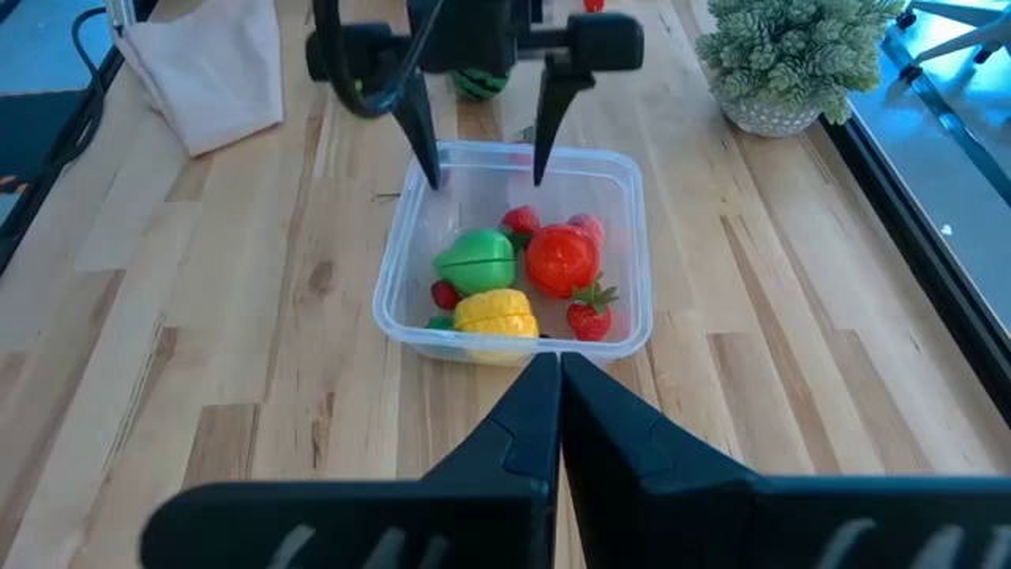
The red tomato at (563,255) — how wide is it in reality? Use centimetres. A rough figure will do.
=> 5
What's the depth of the small white pot in this frame? Use centimetres. A rough figure will do.
=> 46
Pick the nearer of the strawberry at (588,315) and the dark green striped ball.
=> strawberry
